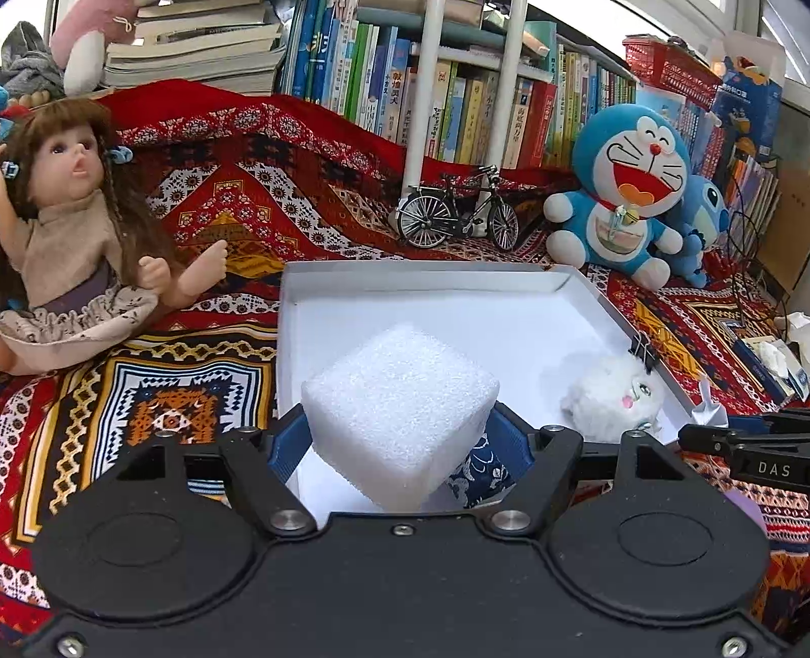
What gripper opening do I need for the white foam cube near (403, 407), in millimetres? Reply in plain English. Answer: The real width of the white foam cube near (403, 407) is roughly 58 millimetres.
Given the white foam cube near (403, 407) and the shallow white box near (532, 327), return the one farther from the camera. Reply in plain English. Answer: In this photo, of the white foam cube near (403, 407) and the shallow white box near (532, 327), the more distant one is the shallow white box.
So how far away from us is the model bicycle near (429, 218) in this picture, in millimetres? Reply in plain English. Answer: Seen from the camera, the model bicycle near (429, 218) lies at a depth of 427 millimetres.
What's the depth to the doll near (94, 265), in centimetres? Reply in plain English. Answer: The camera is separated from the doll near (94, 265) by 20.4 centimetres.
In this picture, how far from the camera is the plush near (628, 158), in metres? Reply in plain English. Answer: In camera coordinates, the plush near (628, 158) has a depth of 0.366 metres.
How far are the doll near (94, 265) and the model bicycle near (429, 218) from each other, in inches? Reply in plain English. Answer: The straight-line distance between the doll near (94, 265) and the model bicycle near (429, 218) is 13.6 inches.
